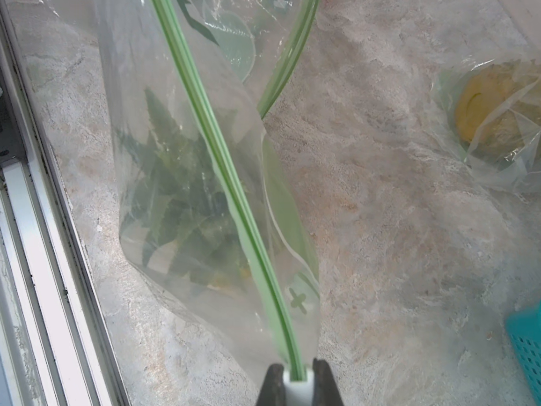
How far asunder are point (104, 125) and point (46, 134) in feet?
0.24

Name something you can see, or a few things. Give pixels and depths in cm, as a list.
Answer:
- white slider (298, 390): 8.0 cm

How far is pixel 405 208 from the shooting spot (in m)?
0.41

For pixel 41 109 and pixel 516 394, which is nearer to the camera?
pixel 516 394

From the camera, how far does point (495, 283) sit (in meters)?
0.39

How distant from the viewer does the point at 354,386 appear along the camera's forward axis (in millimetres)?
359

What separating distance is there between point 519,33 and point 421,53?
0.579 feet

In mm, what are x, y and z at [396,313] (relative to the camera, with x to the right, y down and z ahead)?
(156, 127, 377)

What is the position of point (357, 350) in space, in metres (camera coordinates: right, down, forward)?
(0.104, 0.162, 0.368)

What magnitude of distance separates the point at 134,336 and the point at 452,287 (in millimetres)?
388

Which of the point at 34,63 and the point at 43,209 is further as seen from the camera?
the point at 34,63

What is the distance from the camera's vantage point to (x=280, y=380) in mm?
81

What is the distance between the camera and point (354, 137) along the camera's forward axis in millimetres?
434

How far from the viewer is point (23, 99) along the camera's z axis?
1.461ft

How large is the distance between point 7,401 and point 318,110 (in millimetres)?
478

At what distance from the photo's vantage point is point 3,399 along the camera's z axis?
1.184 ft

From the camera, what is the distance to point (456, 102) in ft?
1.41

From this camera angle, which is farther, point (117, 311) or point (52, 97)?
point (52, 97)
